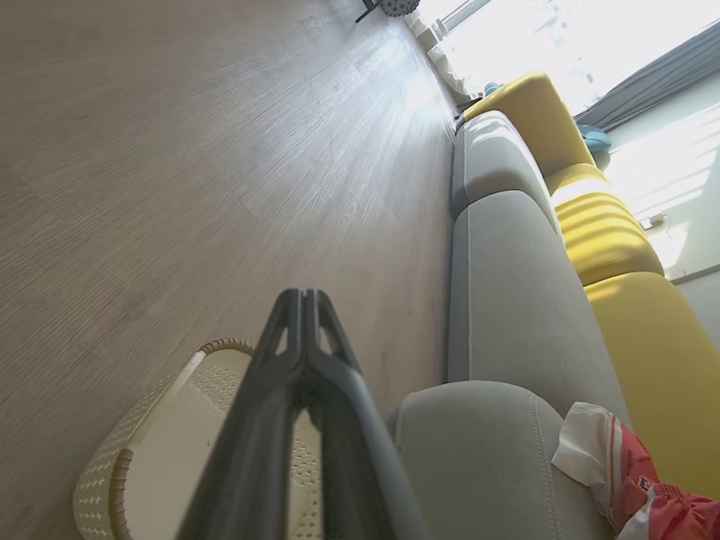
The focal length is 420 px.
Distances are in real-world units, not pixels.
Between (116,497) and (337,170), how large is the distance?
103.3cm

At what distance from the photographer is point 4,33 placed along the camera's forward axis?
511mm

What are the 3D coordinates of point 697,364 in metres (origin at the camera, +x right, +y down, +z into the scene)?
(1.104, 0.311, 1.446)

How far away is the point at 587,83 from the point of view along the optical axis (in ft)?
12.155

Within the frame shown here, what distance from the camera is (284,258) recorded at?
2.766 feet

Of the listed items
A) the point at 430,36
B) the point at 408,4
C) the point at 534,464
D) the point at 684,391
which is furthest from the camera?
the point at 430,36

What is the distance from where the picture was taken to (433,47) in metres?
3.661

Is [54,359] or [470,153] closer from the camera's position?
[54,359]

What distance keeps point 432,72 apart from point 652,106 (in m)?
1.932

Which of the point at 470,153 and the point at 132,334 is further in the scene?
the point at 470,153

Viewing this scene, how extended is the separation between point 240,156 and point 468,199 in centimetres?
137.7

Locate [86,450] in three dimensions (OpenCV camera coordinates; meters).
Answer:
(-0.299, 0.199, 0.423)

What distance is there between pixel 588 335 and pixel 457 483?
83.2 cm

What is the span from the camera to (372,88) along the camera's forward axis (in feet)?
6.145

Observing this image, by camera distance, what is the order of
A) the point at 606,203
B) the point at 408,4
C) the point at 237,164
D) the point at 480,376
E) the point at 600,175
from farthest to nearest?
the point at 408,4 → the point at 600,175 → the point at 606,203 → the point at 480,376 → the point at 237,164

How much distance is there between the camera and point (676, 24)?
3386mm

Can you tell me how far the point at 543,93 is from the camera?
281.6cm

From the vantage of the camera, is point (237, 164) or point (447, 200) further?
point (447, 200)

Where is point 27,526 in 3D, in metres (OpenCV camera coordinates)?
(-0.316, 0.246, 0.357)

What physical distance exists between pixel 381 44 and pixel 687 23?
277.4 centimetres

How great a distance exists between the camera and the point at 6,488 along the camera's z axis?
0.354 m

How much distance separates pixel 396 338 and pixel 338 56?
122.1 centimetres

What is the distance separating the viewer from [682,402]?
53.57 inches
